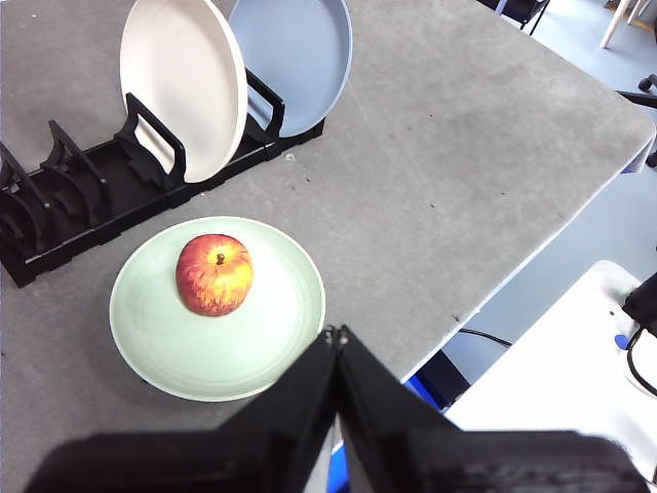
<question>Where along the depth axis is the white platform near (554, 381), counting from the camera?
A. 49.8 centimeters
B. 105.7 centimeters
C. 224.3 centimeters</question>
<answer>A</answer>
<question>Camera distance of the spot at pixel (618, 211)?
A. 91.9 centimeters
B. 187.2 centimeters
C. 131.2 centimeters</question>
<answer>B</answer>
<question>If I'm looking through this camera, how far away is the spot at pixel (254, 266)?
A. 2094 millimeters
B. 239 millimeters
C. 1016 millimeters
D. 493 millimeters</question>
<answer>D</answer>
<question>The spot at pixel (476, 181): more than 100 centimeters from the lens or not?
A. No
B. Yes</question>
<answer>A</answer>
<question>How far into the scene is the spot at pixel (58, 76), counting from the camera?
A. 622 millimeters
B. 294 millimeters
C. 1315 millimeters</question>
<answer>A</answer>
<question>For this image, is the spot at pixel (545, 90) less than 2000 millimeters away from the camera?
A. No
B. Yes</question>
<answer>B</answer>
